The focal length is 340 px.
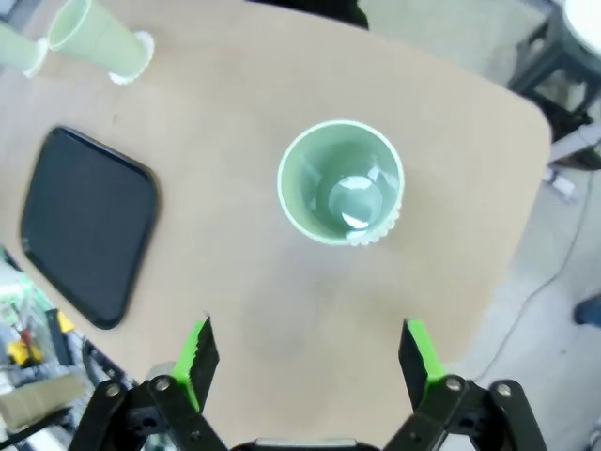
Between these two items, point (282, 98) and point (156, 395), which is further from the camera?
point (282, 98)

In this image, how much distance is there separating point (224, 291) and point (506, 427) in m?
0.382

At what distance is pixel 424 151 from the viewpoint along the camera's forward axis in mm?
365

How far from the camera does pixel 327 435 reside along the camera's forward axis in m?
0.391

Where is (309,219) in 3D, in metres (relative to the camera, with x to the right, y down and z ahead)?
(0.006, -0.014, 0.279)

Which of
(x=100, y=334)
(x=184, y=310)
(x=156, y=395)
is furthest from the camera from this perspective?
(x=100, y=334)

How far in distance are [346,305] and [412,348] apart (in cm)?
26.7

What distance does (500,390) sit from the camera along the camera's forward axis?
8.7 centimetres

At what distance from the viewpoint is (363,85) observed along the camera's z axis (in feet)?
1.249

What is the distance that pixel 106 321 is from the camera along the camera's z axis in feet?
1.506

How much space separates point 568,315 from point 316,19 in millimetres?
1428

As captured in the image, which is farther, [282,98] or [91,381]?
[91,381]

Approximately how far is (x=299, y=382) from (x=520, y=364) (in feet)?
3.967

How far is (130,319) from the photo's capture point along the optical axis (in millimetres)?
457

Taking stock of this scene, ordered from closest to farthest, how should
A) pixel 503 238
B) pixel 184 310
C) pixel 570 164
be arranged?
pixel 503 238, pixel 184 310, pixel 570 164

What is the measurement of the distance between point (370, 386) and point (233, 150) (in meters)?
0.338

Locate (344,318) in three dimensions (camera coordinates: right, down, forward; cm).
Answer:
(4.9, 9.6, 38.7)

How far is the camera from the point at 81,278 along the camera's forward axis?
0.480 meters

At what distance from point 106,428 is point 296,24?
0.473 m

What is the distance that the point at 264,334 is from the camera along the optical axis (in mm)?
409

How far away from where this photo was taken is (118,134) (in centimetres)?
46.2

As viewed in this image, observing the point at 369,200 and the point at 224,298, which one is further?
the point at 224,298

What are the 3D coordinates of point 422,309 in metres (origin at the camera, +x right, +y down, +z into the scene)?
(0.136, 0.084, 0.367)
